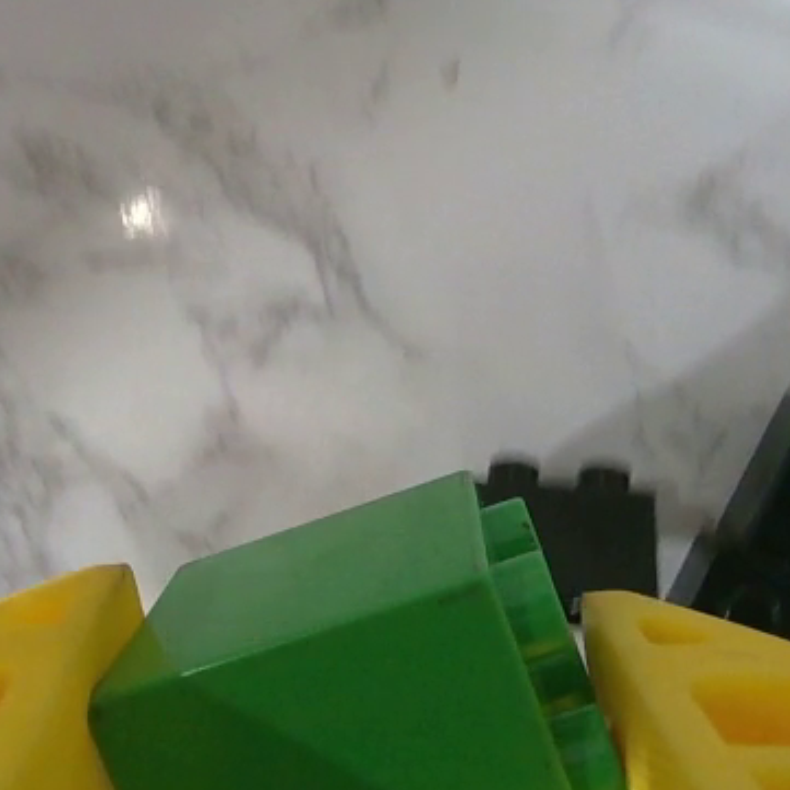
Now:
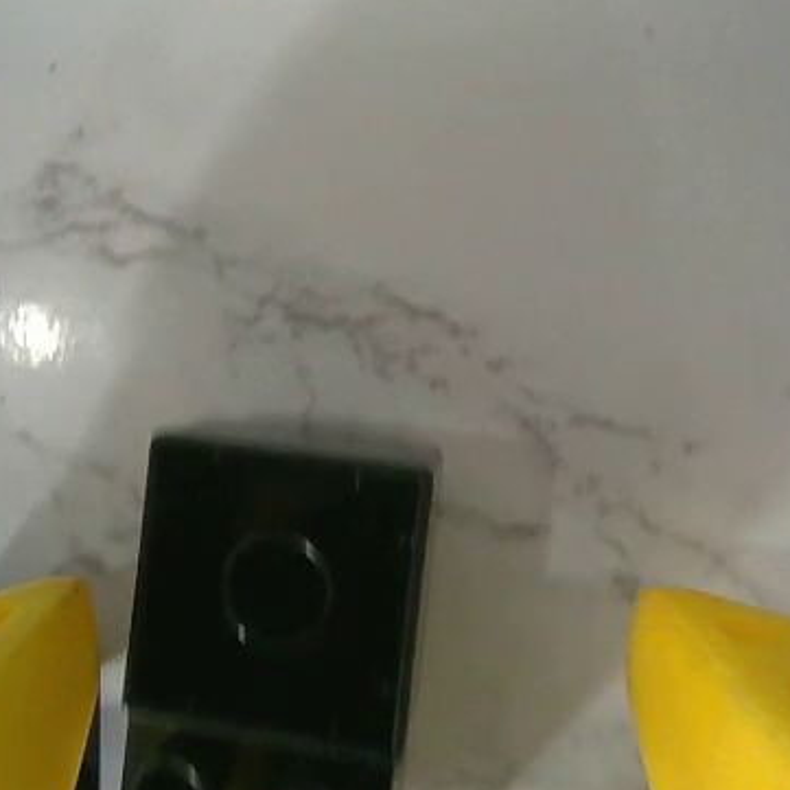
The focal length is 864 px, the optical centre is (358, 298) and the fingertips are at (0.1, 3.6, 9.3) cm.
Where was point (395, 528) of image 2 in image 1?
out of view
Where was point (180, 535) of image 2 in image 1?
out of view
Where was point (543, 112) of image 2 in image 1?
out of view
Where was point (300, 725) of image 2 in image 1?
out of view
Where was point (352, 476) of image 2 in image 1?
out of view
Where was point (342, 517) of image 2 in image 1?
out of view
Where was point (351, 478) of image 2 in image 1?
out of view
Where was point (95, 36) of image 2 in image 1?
[775, 97]
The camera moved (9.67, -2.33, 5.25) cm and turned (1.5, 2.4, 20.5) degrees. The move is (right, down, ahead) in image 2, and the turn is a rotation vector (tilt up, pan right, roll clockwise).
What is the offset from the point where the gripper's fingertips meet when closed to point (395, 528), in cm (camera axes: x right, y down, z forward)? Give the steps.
Match in image 1: out of view, so can't triangulate
Depth by eye ~ 9.3 cm
Right of the camera = (x - centre x) * depth / focal length = (395 - 358) * 9.3 / 864 = 0.4 cm
Down from the camera = (y - centre y) * depth / focal length = (528 - 298) * 9.3 / 864 = 2.5 cm
From the fingertips = (right, down, depth) - fingertips = (0.4, 2.5, 9.3) - (0.1, 3.6, 9.3) = (0.3, -1.1, 0.0) cm
Between the fingers? maybe
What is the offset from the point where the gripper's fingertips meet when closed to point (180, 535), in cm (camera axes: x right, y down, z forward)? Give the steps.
Match in image 1: out of view, so can't triangulate
Depth by eye ~ 9.6 cm
Right of the camera = (x - centre x) * depth / focal length = (180 - 358) * 9.6 / 864 = -2.0 cm
Down from the camera = (y - centre y) * depth / focal length = (535 - 298) * 9.6 / 864 = 2.6 cm
From the fingertips = (right, down, depth) - fingertips = (-2.0, 2.6, 9.6) - (0.1, 3.6, 9.3) = (-2.1, -1.0, 0.3) cm
Between the fingers? maybe
